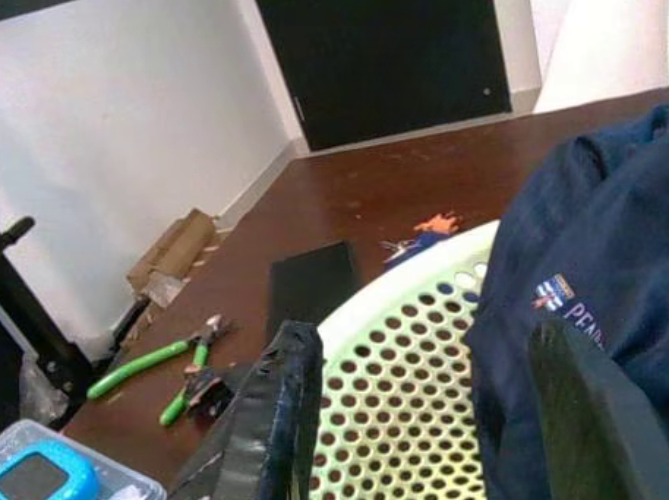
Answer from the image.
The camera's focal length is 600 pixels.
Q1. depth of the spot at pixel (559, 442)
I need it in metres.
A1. 0.088 metres

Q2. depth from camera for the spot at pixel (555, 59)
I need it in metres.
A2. 1.141 metres

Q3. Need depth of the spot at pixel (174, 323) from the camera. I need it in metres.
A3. 0.533 metres

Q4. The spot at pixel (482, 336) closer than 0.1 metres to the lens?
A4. no

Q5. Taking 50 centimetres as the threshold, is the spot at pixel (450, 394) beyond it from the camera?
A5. no

